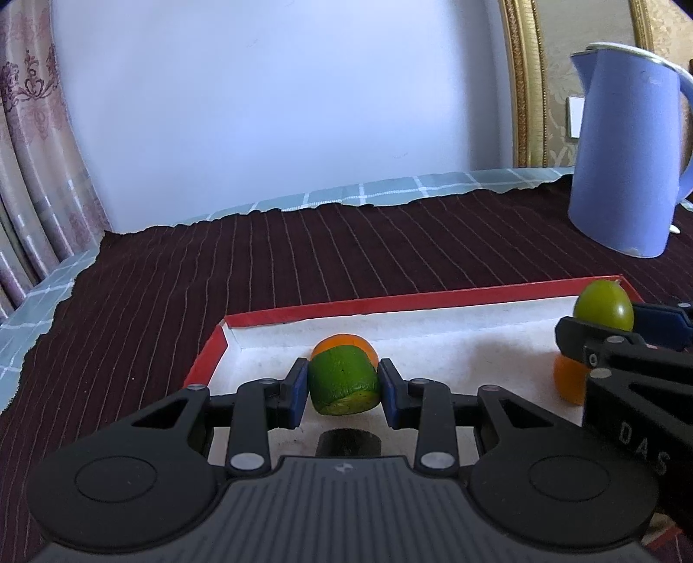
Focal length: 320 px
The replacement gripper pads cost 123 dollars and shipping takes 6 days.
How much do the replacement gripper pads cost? The replacement gripper pads cost 123 dollars.
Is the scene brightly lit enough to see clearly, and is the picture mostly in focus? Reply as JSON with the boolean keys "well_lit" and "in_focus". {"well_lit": true, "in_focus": true}
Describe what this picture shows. A black robotic gripper holds a green piece over a red-rimmed white box with round orange and green items in it, on a table covered with a dark striped cloth.
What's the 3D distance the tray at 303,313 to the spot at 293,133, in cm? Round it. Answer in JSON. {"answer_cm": 62}
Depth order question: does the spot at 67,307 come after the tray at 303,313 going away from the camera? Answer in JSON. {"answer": true}
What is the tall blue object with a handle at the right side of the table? It is a blue pitcher or jug.
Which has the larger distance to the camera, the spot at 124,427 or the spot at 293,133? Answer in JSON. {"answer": "spot at 293,133"}
